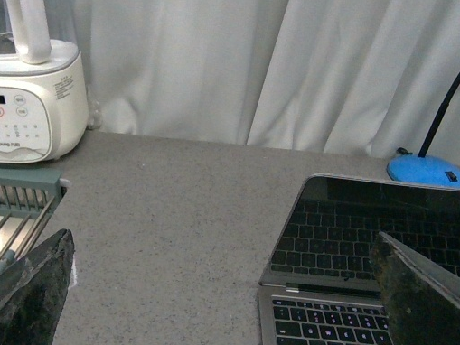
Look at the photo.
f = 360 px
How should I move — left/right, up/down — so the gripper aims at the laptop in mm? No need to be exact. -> 144 right, 271 down
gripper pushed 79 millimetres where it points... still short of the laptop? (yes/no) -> Yes
